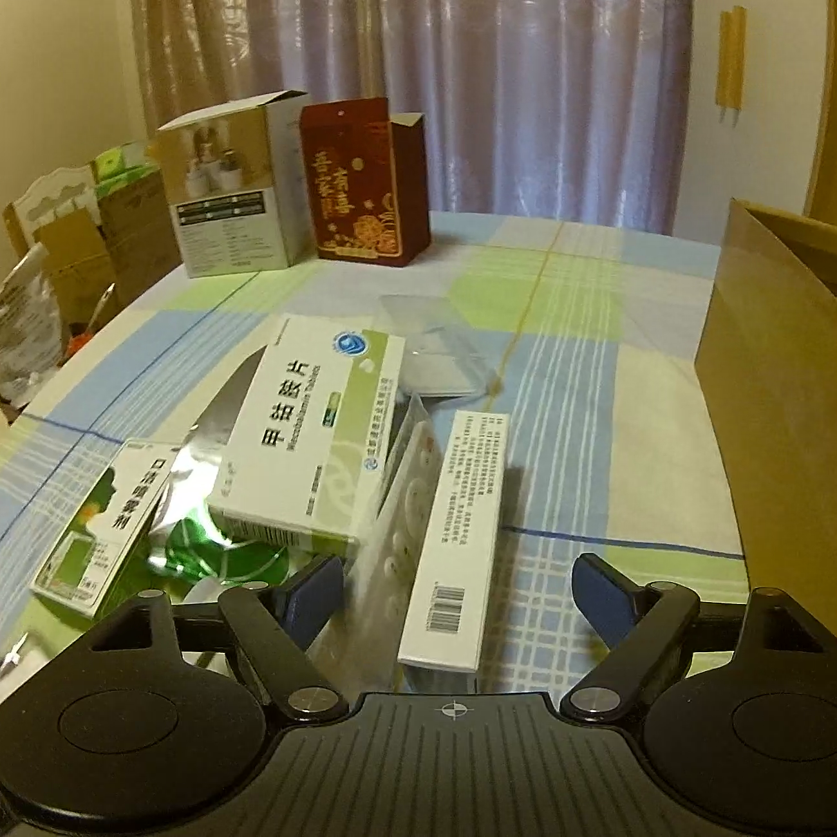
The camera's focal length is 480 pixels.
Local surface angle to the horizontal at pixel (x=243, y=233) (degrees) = 90
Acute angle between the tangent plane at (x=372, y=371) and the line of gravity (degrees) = 66
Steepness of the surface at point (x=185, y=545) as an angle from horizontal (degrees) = 31
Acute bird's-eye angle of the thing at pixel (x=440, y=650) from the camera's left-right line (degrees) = 78
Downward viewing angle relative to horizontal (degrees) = 41
